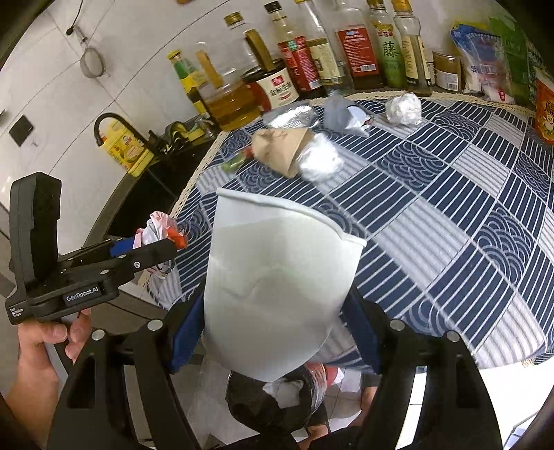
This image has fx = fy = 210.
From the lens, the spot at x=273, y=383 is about 0.495 m away.
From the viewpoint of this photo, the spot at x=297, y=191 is 0.265 m away.
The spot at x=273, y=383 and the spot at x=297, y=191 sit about 0.540 m from each other.
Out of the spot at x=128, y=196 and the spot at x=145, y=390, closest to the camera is the spot at x=145, y=390.
